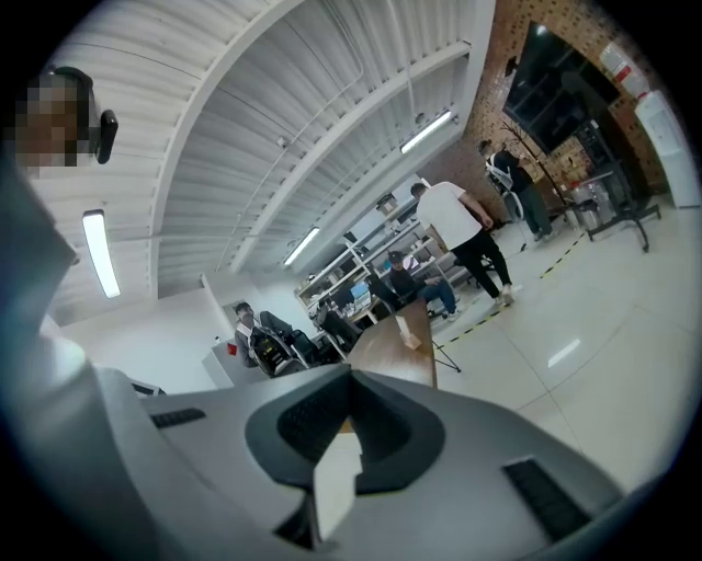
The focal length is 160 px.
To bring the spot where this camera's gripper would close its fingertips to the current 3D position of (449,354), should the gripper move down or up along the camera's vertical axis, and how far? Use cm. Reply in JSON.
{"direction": "down", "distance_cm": 71.9}

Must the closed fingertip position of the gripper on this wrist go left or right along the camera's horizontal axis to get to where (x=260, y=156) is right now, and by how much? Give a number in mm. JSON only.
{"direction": "left", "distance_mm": 1036}

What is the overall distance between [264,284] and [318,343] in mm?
1870

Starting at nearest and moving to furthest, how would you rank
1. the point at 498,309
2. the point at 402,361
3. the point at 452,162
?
the point at 402,361, the point at 498,309, the point at 452,162

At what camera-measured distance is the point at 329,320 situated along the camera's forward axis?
238.6cm

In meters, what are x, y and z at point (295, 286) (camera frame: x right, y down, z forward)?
(-1.499, 0.226, 4.386)

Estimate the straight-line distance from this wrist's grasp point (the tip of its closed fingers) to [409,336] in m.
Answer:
0.62

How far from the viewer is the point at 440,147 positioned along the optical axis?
2.90 m

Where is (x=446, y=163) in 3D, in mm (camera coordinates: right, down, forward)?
(2806, -3340, 3861)

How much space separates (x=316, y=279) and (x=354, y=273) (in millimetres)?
962

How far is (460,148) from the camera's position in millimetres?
3164

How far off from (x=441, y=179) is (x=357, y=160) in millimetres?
3061

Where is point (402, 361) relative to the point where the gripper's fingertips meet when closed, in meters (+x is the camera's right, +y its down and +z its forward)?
(0.216, 0.284, 0.511)

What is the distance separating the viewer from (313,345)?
3.45 metres

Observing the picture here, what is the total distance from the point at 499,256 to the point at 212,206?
342.2cm

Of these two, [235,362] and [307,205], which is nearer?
[235,362]

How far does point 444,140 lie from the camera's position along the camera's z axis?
276.9 cm

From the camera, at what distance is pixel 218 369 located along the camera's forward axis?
64.86 inches

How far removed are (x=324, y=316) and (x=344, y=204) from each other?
2.45 metres

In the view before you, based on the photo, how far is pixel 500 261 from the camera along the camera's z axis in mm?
1435

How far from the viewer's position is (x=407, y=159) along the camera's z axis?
10.322 feet

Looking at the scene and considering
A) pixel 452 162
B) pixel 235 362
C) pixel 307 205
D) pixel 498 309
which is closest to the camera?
pixel 498 309

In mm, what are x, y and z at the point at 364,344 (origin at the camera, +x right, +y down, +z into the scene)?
(98, 462, 1101)

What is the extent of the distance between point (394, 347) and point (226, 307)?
2.93 meters

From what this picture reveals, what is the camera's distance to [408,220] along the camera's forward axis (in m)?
2.96

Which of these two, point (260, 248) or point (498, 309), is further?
point (260, 248)

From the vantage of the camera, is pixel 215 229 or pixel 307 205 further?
pixel 307 205
